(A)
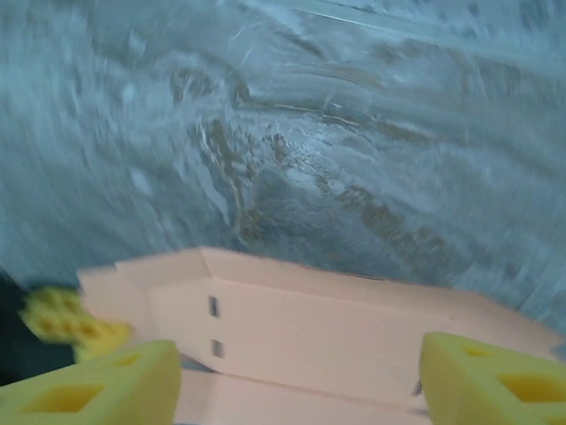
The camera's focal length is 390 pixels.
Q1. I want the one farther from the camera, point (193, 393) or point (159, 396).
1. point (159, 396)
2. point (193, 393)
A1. 2.

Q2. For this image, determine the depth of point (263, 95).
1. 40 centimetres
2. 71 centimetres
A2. 1.

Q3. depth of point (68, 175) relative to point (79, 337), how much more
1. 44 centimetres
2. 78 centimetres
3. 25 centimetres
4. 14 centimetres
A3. 4.

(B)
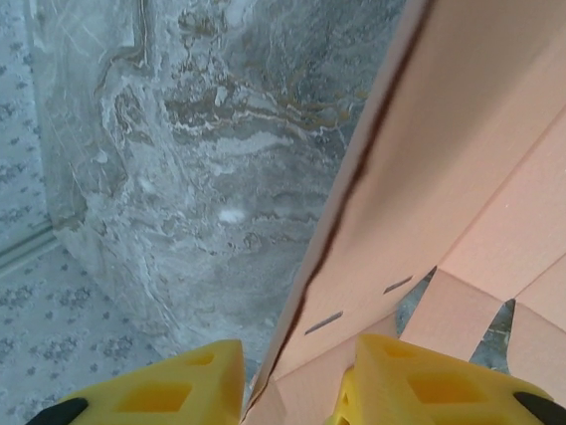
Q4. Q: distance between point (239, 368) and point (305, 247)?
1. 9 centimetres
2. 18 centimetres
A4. 2.

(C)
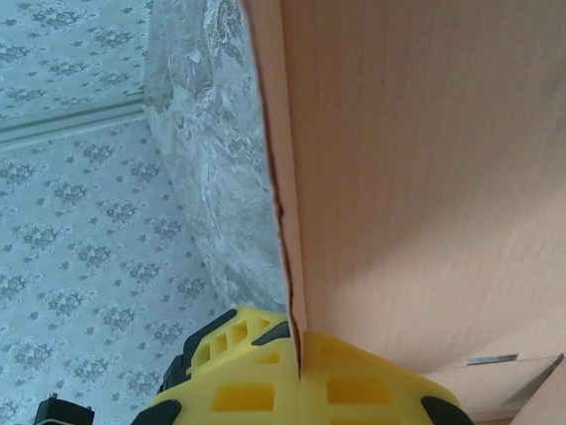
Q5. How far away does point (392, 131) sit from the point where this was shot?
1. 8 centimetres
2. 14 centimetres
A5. 1.

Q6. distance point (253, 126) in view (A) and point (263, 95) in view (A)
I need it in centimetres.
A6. 4 centimetres

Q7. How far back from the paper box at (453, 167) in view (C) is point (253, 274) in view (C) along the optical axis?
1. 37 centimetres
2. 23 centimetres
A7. 1.

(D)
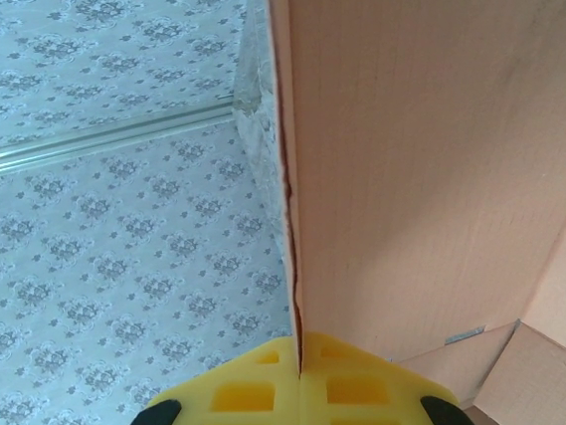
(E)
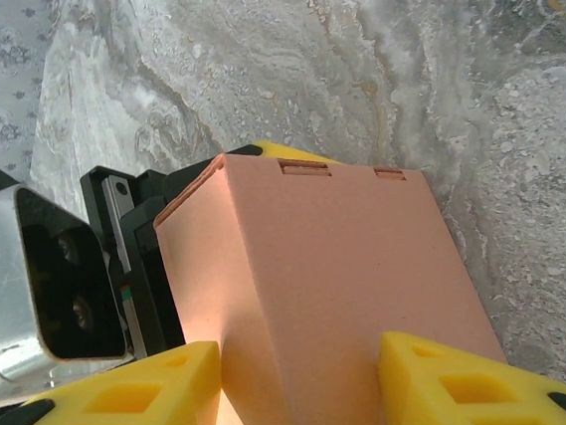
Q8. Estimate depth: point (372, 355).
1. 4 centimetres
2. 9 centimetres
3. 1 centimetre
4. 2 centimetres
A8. 2.

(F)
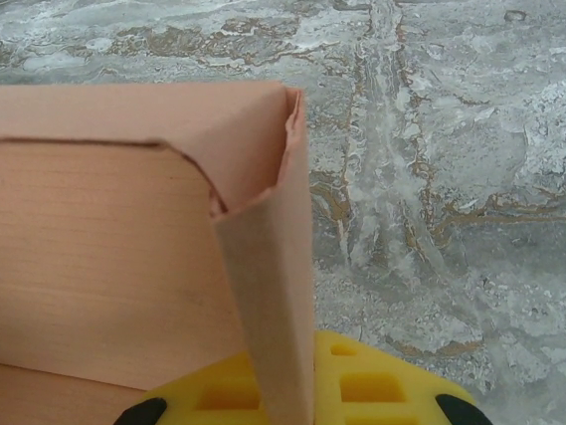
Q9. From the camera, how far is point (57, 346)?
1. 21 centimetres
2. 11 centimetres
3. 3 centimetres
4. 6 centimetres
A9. 2.

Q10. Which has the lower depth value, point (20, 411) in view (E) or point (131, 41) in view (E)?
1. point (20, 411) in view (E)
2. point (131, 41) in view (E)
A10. 1.

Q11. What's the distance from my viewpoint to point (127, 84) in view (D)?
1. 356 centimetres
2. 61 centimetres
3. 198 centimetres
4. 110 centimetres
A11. 2.

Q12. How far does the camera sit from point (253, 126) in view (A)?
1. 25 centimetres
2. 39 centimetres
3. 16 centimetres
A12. 2.

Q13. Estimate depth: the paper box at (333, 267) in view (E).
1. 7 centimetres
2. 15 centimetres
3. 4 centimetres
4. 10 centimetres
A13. 4.

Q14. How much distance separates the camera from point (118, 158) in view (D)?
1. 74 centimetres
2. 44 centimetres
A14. 1.

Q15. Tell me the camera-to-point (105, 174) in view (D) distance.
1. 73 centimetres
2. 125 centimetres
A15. 1.

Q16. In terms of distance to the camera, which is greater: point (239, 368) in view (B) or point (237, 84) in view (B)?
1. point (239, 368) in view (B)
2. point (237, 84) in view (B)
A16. 2.

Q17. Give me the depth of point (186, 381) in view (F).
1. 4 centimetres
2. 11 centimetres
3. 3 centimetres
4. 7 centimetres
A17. 4.

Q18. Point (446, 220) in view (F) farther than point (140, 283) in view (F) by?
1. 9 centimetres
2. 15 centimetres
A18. 1.

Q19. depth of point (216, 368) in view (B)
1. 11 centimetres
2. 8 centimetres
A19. 2.

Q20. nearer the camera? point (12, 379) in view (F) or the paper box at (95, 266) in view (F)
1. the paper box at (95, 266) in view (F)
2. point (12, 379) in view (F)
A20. 1.

